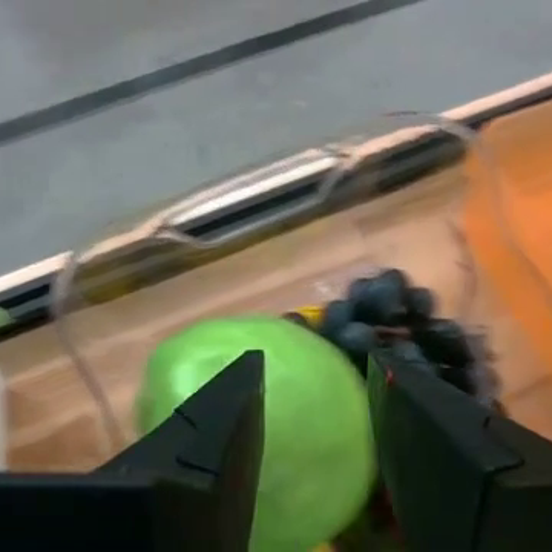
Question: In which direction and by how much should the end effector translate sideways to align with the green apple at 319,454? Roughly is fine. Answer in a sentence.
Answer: The left-right offset of the green apple at 319,454 with respect to the end effector is 3 millimeters right.

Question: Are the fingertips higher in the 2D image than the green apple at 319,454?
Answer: Yes.

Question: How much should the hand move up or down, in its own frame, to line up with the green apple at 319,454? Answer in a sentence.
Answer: The up/down move of the end effector in its own frame that lines it up with the green apple at 319,454 is 38 millimeters down.

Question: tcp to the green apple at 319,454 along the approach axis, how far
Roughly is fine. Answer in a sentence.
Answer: To be level with the green apple at 319,454, the gripper must still advance 18 millimeters.

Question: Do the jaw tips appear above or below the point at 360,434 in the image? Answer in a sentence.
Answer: The jaw tips appear above the point at 360,434 in the image.

